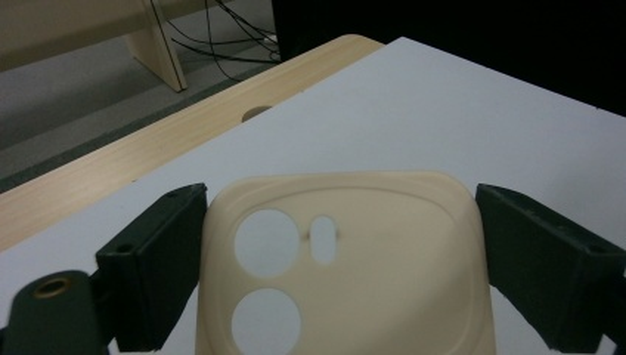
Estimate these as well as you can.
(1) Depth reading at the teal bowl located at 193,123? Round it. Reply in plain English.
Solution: No teal bowl in view, so I can't say.
